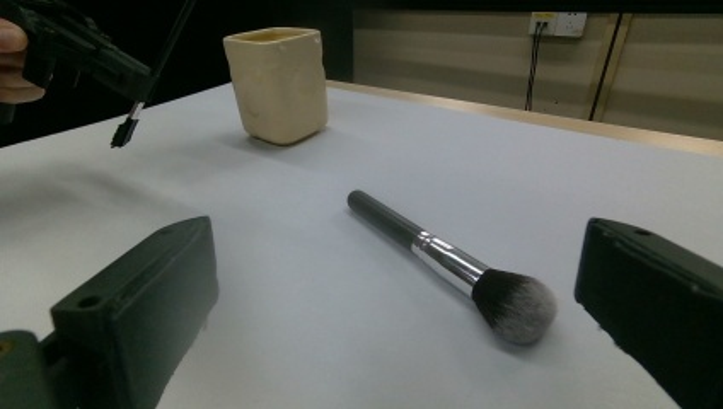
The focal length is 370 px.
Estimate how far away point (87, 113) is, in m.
0.749
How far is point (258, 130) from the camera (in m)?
0.412
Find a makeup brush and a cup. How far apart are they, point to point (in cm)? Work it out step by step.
Makeup brush: at (514, 299), depth ≈ 17.9 cm
Cup: at (271, 55), depth ≈ 35.2 cm
Difference across the image ≈ 24.6 cm
Depth difference = 35.2 - 17.9 = 17.3 cm
Distance = √(difference across the image² + depth difference²) = √(24.6² + 17.3²) = 30.1 cm
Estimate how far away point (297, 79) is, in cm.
37.9
